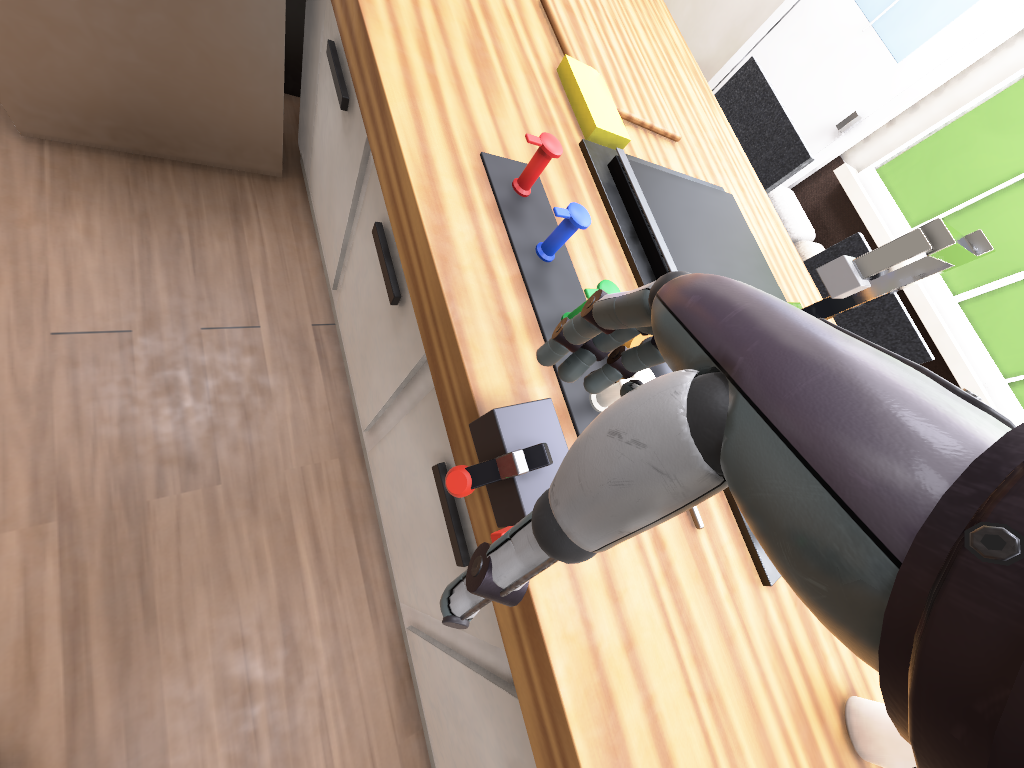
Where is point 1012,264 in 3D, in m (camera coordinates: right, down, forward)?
(1.973, -0.471, 1.477)

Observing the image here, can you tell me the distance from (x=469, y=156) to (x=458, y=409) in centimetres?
35.9

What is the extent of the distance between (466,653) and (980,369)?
2.295m

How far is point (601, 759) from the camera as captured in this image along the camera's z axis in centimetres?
33.1

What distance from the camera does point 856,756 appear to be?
19.76 inches

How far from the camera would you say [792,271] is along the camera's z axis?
1066 millimetres

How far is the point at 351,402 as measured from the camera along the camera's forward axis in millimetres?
1195

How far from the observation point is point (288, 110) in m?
1.450

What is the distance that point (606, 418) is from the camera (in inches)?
3.58

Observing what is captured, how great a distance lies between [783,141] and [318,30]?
166.4 centimetres

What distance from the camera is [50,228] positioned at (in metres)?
0.964

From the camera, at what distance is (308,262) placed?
4.204 ft

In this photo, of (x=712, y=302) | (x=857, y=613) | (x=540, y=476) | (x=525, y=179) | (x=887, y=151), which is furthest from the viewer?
(x=887, y=151)

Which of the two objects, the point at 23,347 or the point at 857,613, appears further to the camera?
the point at 23,347

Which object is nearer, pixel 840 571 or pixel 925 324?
pixel 840 571

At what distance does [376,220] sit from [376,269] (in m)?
0.094

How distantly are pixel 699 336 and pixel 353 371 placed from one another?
1.096 m

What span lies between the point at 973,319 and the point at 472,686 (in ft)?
7.701

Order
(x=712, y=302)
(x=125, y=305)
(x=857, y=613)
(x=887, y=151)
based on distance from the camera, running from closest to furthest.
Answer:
(x=857, y=613) → (x=712, y=302) → (x=125, y=305) → (x=887, y=151)

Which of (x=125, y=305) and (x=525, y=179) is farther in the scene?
(x=125, y=305)

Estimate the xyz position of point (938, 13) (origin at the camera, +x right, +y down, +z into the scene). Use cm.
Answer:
(175.5, -152.4, 154.1)

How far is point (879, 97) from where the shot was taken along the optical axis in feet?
5.602

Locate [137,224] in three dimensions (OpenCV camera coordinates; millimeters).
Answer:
(-1064, -453, 1064)
